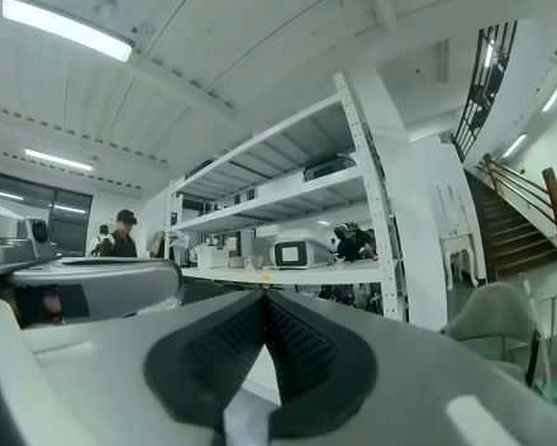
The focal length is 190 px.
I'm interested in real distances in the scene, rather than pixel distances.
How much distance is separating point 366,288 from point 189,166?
131.63 inches

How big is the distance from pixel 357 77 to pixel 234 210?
4.516 ft

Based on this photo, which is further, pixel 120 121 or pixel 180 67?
pixel 120 121

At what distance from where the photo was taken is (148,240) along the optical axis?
4.30 metres

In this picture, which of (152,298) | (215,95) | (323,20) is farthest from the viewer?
(215,95)

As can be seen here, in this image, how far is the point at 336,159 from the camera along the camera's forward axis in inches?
39.45

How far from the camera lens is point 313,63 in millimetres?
1495

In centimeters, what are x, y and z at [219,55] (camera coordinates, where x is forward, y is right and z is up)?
(132.1, -54.2, 153.8)

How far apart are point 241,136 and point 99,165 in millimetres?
3216

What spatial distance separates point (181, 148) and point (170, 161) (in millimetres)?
586

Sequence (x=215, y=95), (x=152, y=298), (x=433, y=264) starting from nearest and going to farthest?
(x=152, y=298) → (x=433, y=264) → (x=215, y=95)

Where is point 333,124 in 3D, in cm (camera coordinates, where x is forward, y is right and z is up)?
(104.3, 34.1, 58.8)

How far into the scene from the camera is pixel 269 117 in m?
1.98

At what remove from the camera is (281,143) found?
1213 mm

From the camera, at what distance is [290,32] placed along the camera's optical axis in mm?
1164

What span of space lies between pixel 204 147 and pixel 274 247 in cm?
226.5

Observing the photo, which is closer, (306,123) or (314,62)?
(306,123)

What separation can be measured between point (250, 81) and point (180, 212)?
175.49 inches

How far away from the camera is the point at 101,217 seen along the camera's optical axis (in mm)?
3514

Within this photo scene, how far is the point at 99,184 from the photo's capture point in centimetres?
346.4

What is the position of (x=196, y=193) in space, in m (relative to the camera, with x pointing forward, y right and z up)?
(1.988, -0.904, 0.316)

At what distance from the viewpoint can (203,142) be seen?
8.738 feet

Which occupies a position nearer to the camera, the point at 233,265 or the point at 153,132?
the point at 233,265
